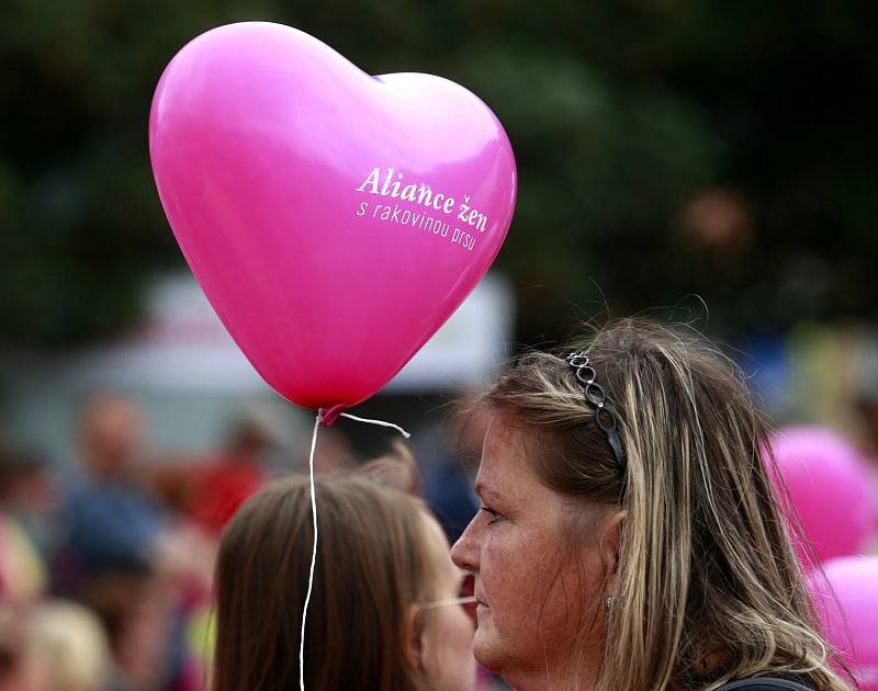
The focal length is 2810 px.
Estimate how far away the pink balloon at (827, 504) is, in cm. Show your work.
Edge pixels: (807, 426), (842, 557)
Real size ≈ 34.1 cm
Apparent size = sqrt((842 - 807)^2 + (557 - 426)^2) = 136 px
Distance from the camera = focal length * real size / apparent size = 2810 * 34.1 / 136 = 704.6 cm
